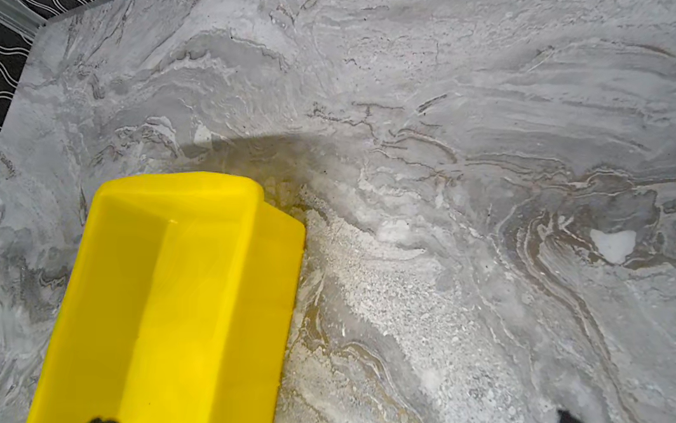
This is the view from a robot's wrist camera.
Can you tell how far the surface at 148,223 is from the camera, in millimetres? 394 millimetres
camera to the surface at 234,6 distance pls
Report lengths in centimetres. 46.7 centimetres
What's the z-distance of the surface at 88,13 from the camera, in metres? 0.637 metres
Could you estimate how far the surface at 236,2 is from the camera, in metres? 0.467 metres
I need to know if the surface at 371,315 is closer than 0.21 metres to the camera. no
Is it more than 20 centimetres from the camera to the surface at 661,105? yes
